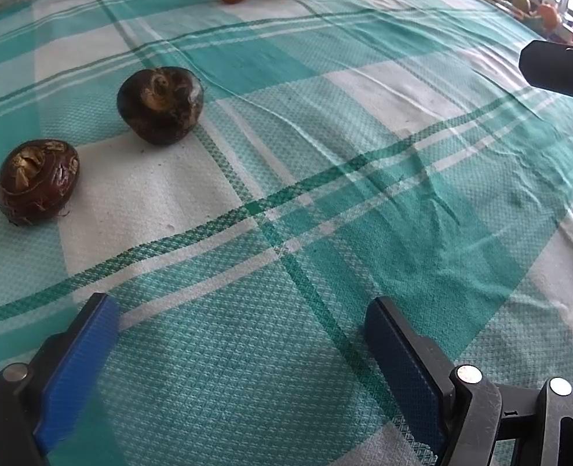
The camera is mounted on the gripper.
Of the spot at (391, 68) and the worktop at (447, 121), the one with the larger depth is the spot at (391, 68).
Between the spot at (502, 220) and the spot at (263, 240), the object deeper in the scene is the spot at (502, 220).
Of the spot at (295, 288) and the spot at (311, 116), the shallower in depth is the spot at (295, 288).
The spot at (123, 306) has a depth from the camera of 114 millimeters.
The spot at (483, 292) is at a depth of 134 millimeters.
From the worktop at (447, 121) to the spot at (263, 240) it is 152 millimeters.
